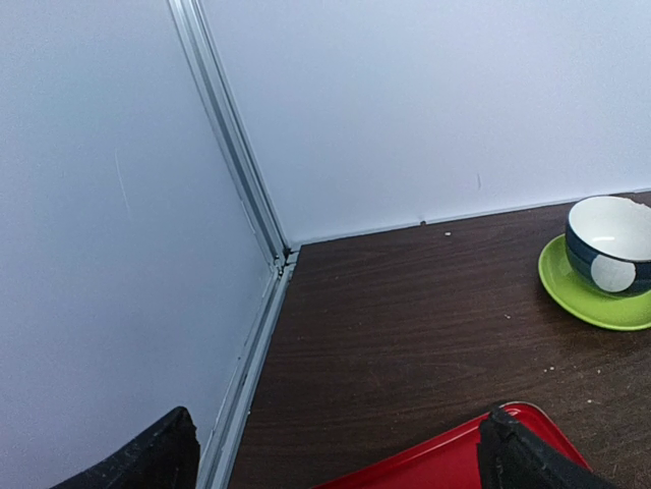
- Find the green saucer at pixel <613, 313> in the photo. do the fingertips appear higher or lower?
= Lower
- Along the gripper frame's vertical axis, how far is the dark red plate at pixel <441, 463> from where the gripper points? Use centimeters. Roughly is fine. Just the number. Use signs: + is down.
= +12
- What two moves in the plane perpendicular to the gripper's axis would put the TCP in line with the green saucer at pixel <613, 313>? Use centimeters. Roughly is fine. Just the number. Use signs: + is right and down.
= [+25, +6]
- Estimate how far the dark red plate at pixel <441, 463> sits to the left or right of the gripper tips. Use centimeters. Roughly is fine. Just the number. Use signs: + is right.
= +7
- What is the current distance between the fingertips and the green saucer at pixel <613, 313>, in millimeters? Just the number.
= 289
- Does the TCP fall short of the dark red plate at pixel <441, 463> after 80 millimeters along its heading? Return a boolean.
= False
